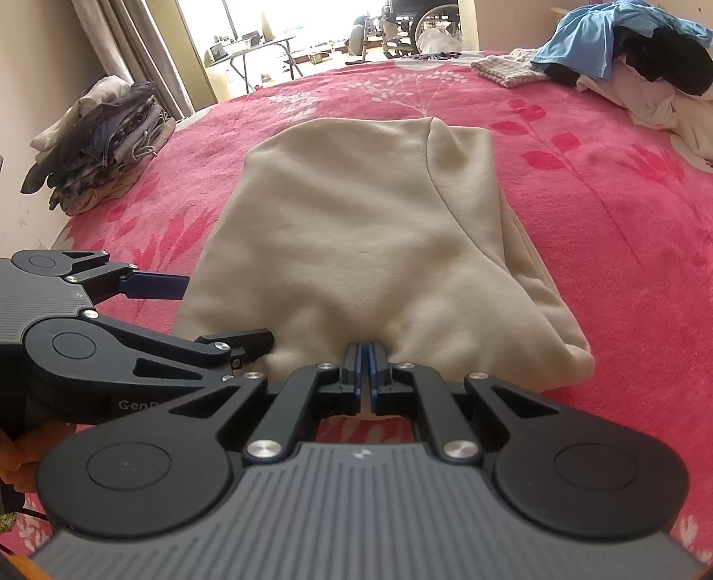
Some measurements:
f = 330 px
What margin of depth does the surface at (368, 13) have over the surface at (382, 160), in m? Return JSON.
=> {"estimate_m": 2.212}
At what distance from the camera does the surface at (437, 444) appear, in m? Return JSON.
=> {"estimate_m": 0.058}
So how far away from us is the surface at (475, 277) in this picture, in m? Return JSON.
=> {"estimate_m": 0.171}
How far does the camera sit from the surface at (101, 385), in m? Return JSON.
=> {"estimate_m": 0.079}
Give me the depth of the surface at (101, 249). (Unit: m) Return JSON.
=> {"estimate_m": 0.383}
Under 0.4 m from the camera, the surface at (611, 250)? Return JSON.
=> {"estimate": true}
